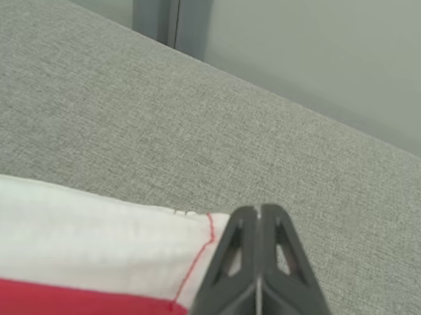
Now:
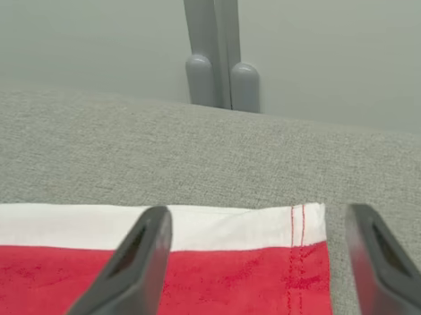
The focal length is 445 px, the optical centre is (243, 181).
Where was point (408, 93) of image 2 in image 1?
[363, 56]
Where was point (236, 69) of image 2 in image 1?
out of view
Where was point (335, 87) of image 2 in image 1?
[292, 27]
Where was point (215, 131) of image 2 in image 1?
[128, 76]
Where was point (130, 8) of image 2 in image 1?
out of view
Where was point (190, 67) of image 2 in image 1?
out of view
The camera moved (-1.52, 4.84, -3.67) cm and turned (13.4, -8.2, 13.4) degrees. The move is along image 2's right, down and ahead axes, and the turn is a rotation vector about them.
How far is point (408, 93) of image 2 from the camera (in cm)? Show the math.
Same point in image 1: (363, 56)
Lens distortion: small
Without the rotation = (363, 56) rotated by (-13.4, 8.2, -13.4) degrees = (406, 128)
Parallax in y = 128 - 93 = 35 px
Pixels from centre = 128 - 181 = -53 px
Depth = (focal length · move down - pixels from centre · move ahead) / parallax = (445 · 4.84 - (-53) · (-3.67)) / 35 = (2153.8 - 194.51) / 35 = 1959.29 / 35 = 56.0 cm
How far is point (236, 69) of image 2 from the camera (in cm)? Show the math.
Same point in image 1: out of view, so can't triangulate
Depth ≈ 61.0 cm
